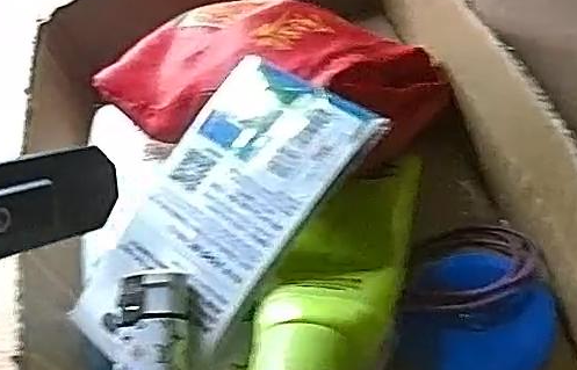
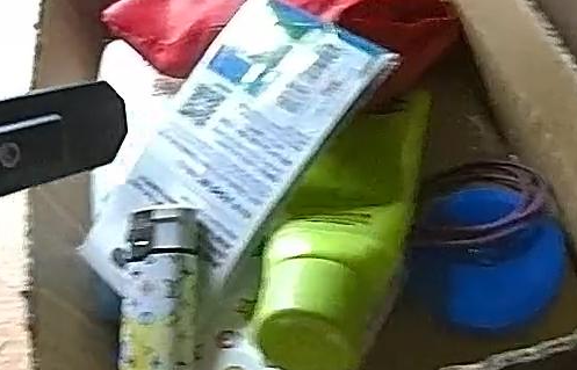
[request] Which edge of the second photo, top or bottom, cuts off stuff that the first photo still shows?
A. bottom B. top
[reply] B.
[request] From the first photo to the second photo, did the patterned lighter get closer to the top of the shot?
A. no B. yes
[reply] B.
